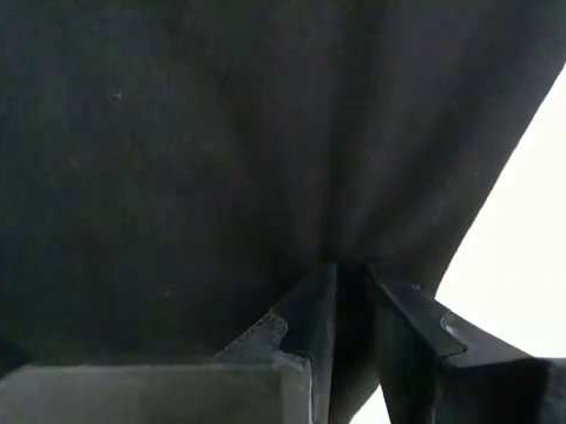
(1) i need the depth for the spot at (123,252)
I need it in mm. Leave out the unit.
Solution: 109
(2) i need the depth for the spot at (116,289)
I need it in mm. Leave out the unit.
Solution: 112
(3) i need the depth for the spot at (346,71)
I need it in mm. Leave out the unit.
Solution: 95
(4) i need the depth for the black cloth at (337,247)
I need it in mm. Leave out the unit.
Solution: 109
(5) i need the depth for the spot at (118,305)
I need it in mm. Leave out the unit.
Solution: 114
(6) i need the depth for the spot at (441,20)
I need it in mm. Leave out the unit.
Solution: 92
